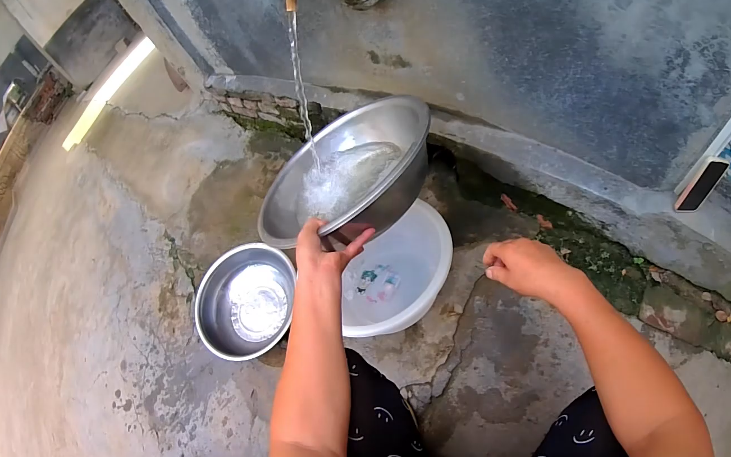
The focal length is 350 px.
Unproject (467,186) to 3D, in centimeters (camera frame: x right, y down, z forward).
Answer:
(27.7, -12.1, 93.0)

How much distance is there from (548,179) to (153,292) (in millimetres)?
1454

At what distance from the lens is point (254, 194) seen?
1262 millimetres

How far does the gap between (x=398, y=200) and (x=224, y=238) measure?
880mm

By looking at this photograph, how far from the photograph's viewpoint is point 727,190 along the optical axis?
1.657ft

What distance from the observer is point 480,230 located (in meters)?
0.90

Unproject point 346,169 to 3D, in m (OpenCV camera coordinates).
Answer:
(-0.045, -0.131, 0.768)

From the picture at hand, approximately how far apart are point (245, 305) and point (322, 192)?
0.52m

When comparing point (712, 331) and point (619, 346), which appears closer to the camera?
point (619, 346)

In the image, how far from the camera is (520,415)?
66.9cm

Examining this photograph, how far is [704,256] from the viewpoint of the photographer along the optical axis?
1.752 ft

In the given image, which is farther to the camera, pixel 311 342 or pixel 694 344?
pixel 694 344

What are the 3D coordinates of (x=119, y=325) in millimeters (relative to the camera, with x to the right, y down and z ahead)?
(-1122, 375, 1219)

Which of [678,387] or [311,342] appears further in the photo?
[311,342]

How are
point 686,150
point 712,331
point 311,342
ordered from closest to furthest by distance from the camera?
point 311,342
point 686,150
point 712,331

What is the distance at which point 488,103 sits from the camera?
72.8 cm

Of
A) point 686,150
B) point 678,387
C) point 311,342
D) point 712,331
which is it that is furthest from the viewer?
point 712,331

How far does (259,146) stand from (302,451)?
1258mm

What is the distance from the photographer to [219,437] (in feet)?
2.90

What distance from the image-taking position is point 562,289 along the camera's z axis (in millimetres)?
335

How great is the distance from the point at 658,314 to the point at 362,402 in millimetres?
783

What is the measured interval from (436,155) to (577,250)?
498 mm

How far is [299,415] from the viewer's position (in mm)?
331
